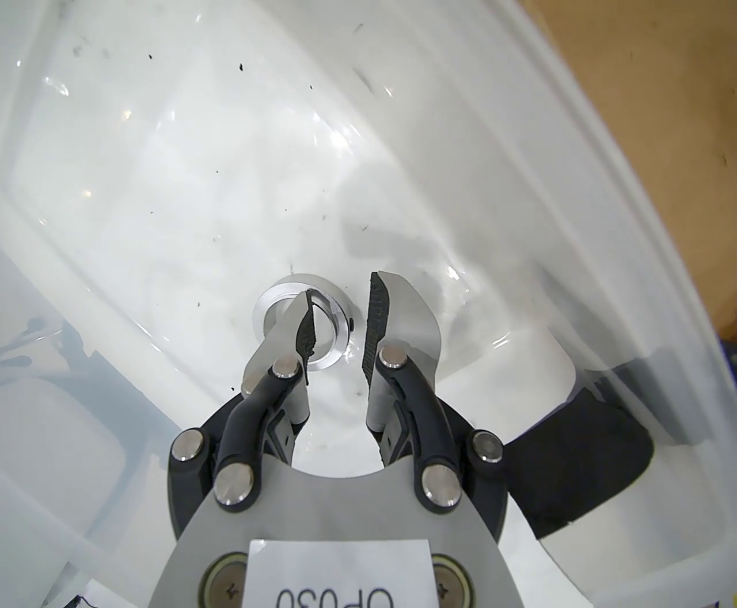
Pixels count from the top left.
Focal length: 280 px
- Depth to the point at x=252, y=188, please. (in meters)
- 0.123m.
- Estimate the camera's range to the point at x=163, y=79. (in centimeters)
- It's about 11.1cm away.
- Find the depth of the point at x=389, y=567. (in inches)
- Looks like 1.8in.
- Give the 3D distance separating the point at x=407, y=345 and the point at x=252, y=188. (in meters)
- 0.094m
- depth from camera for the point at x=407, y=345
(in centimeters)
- I'd say 9.6cm.
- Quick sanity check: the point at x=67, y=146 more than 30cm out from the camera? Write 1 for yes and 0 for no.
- 0
